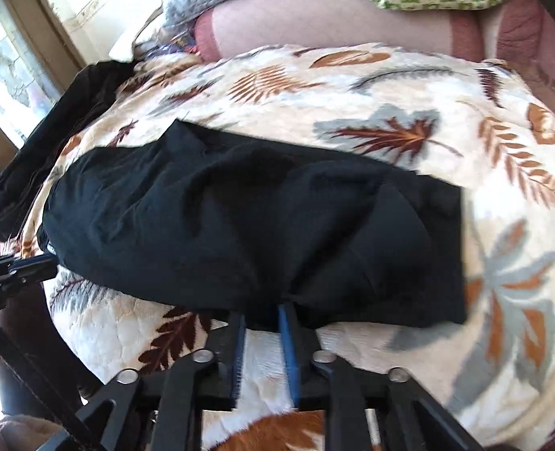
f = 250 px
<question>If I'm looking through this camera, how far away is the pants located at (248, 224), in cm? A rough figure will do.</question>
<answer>16 centimeters.</answer>
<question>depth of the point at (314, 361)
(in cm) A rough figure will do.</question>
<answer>7 centimeters.</answer>
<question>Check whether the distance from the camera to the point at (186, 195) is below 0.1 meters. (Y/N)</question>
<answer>N.</answer>
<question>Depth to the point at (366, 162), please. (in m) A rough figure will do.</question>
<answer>0.17 meters.</answer>
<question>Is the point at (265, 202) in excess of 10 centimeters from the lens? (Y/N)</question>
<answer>Y.</answer>
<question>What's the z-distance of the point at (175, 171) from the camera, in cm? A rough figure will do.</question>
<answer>21 centimeters.</answer>
